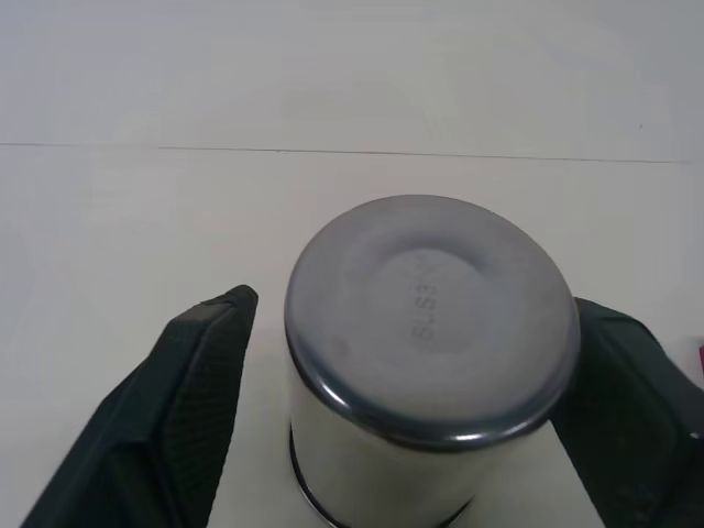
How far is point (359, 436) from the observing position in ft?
0.206

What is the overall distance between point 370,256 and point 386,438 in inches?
1.17

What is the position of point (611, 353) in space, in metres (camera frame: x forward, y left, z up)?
(0.066, -0.040, -0.014)

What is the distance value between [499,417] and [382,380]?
0.017 metres

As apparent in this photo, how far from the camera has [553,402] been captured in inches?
2.54

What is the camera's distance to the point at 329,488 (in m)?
0.088

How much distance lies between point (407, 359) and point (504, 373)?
1.4 cm

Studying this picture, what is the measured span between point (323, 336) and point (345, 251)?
17mm

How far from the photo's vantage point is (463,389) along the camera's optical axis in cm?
6.2

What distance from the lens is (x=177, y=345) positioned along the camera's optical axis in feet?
0.220

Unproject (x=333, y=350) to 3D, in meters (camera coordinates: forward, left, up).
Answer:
(0.065, 0.003, -0.013)

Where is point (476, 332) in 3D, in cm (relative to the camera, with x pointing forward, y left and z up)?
(6.7, -1.9, -1.0)

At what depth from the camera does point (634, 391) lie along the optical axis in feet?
0.203

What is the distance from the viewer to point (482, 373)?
0.063m

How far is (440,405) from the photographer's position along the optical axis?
6.0 centimetres

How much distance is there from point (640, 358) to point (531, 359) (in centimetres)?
1.6

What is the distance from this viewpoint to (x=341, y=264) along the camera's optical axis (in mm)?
74
